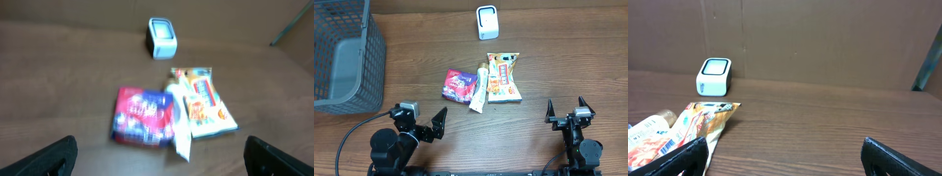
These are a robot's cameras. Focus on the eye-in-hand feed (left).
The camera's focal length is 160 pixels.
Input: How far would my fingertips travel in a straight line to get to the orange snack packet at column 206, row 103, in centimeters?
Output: 36.9 cm
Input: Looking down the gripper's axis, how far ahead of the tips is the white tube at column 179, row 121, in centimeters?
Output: 21.3 cm
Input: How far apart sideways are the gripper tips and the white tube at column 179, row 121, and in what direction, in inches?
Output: 1.9 in to the right
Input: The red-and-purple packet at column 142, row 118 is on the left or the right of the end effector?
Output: left
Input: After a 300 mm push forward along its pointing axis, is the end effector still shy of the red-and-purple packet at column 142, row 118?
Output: no
